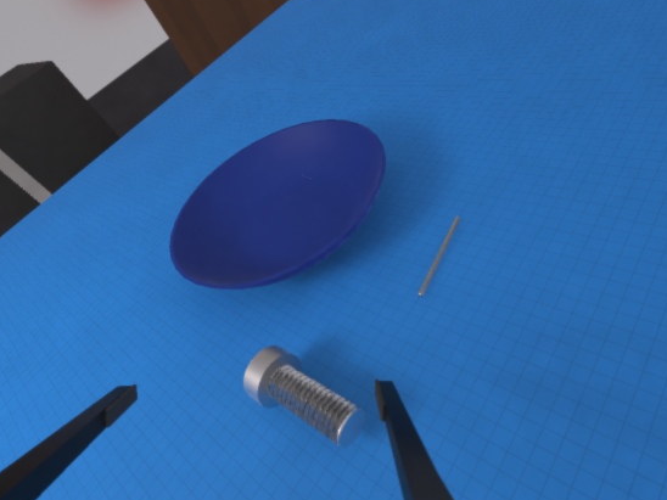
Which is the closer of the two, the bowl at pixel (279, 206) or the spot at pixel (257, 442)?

The spot at pixel (257, 442)

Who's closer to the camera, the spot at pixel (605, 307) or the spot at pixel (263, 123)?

The spot at pixel (605, 307)

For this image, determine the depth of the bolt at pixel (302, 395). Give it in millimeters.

199 mm

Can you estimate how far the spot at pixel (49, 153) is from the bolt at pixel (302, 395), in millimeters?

2040 mm

